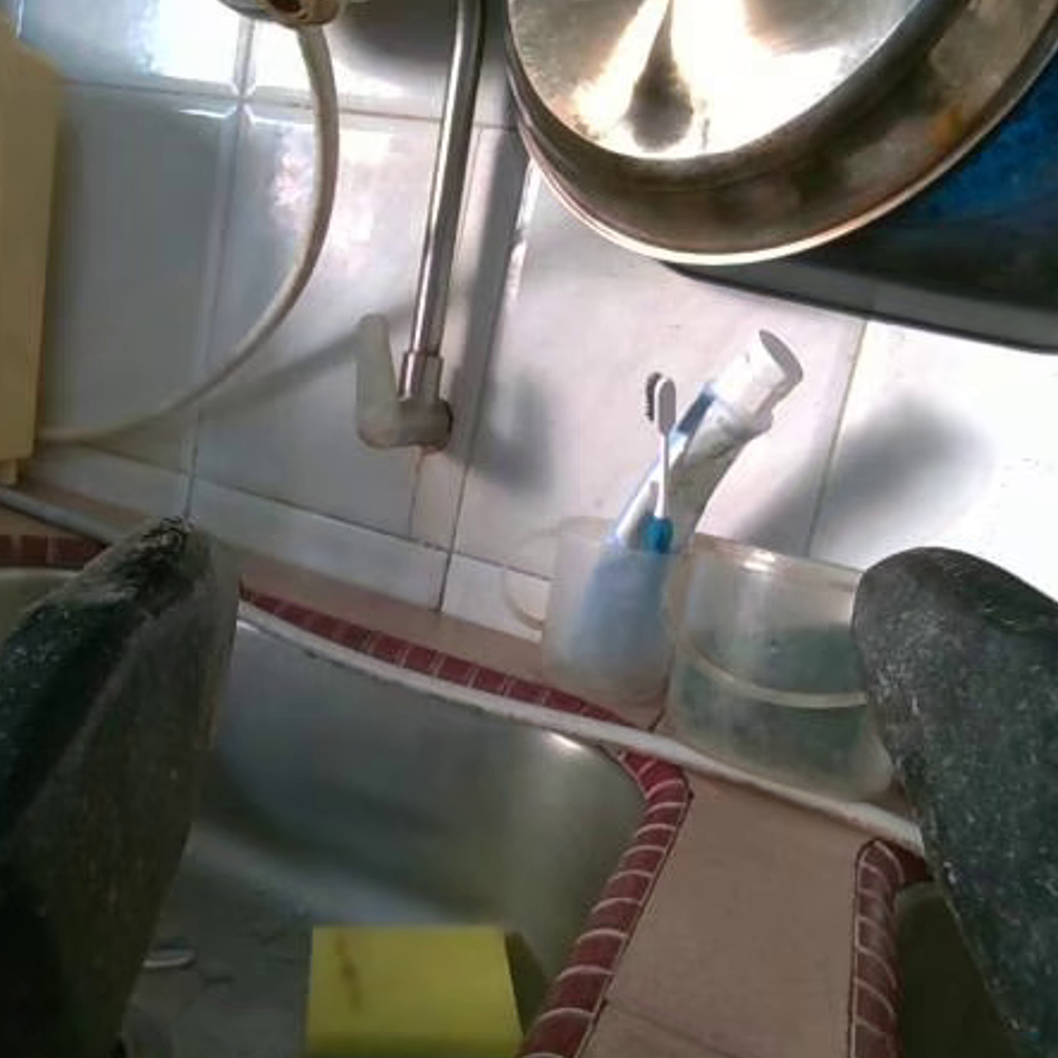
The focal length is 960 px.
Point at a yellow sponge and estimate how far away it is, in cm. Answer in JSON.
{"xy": [400, 999], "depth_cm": 43.3}
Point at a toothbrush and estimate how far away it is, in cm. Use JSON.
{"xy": [660, 390], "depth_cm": 41.0}
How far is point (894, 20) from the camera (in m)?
0.36
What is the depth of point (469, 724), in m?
0.47
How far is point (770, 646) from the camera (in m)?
0.39
